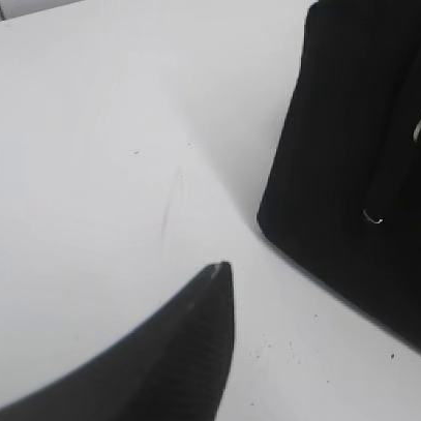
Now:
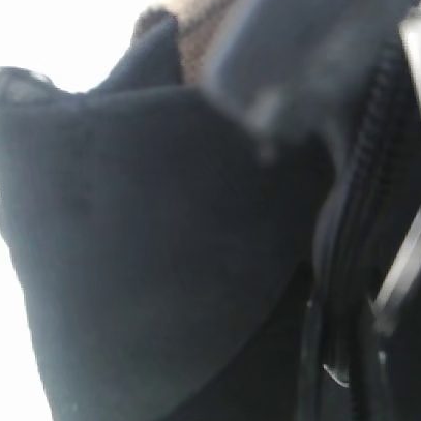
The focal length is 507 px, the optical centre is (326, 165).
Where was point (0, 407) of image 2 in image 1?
[218, 164]
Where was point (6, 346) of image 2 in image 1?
[228, 135]
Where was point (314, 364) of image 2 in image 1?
on the gripper
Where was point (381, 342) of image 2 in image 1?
on the gripper
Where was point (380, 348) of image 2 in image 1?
on the gripper
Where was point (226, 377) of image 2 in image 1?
on the gripper
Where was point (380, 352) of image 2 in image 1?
on the gripper
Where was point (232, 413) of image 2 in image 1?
on the gripper
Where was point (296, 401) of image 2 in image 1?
on the gripper
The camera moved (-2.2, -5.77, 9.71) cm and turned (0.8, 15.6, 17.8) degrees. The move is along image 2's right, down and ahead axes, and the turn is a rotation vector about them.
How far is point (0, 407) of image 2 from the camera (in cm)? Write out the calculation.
Match in image 1: (218, 164)
Lens distortion: small
With the camera's turn undone = (218, 164) rotated by (-0.8, -15.6, -17.8) degrees = (70, 231)
Shift in y = 231 − 407 = -176 px
Pixels from centre = 231 − 165 = 66 px
Depth = (focal length × move down − pixels from centre × move ahead) ÷ shift = (507 × (-5.77) − 66 × 9.71) ÷ (-176) = (-2925.39 − 640.86) ÷ (-176) = -3566.25 ÷ (-176) = 20.3 cm
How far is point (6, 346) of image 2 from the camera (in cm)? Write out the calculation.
Match in image 1: (228, 135)
Lens distortion: small
With the camera's turn undone = (228, 135) rotated by (-0.8, -15.6, -17.8) degrees = (71, 197)
Shift in y = 197 − 346 = -149 px
Pixels from centre = 197 − 165 = 32 px
Depth = (focal length × move down − pixels from centre × move ahead) ÷ shift = (507 × (-5.77) − 32 × 9.71) ÷ (-149) = (-2925.39 − 310.72) ÷ (-149) = -3236.11 ÷ (-149) = 21.7 cm
